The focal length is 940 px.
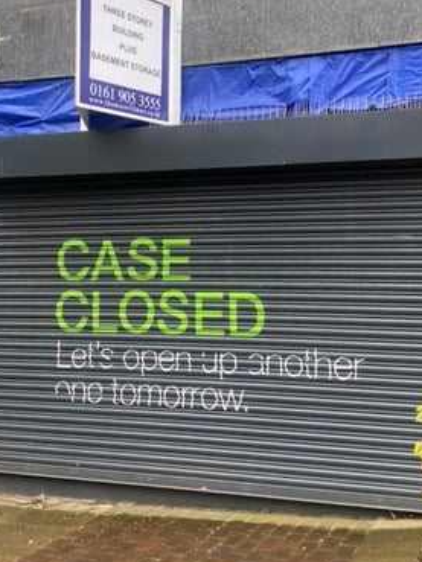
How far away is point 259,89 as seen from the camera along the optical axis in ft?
21.9

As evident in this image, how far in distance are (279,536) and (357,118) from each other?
279 centimetres

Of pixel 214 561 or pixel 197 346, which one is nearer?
pixel 214 561

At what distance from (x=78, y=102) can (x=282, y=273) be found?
1.88m

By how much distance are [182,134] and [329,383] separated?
6.70ft

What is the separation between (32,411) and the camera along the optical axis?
7.36 m

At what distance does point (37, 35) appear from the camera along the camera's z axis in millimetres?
7279

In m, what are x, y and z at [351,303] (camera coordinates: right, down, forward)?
(0.97, 0.16, 6.53)

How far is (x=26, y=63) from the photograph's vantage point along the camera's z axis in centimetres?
732

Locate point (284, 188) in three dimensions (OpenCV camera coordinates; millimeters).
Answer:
(523, -665, 6664)

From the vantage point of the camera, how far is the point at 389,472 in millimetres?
6417

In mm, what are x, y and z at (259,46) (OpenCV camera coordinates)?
(352, -1695, 6673)

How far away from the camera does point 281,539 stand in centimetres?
608

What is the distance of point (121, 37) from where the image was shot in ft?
20.4

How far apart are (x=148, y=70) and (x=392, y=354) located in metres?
2.58

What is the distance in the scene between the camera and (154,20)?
21.3ft

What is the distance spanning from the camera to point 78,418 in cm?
723

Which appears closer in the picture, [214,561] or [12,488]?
[214,561]

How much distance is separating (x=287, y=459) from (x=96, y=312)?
1.81m

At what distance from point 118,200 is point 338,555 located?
3027mm

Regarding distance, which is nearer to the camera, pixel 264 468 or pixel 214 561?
pixel 214 561
